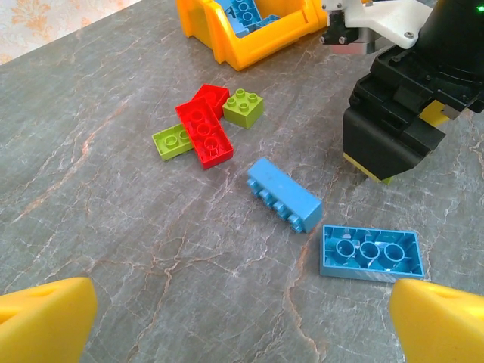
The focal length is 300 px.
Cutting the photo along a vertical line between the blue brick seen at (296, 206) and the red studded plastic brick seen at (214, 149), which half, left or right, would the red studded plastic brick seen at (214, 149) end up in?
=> Left.
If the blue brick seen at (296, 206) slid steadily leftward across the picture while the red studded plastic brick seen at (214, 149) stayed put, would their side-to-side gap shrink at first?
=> Yes.
